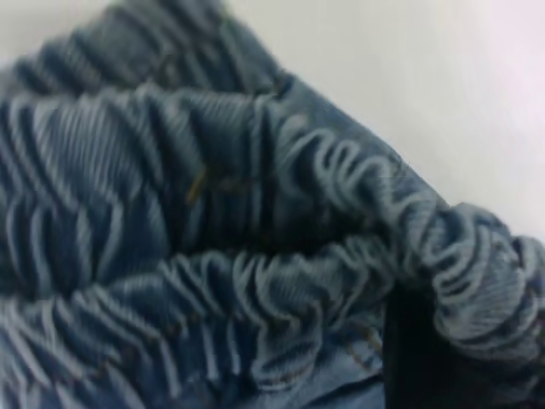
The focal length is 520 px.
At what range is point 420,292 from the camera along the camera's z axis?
0.121 meters

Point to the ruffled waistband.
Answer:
[255,213]
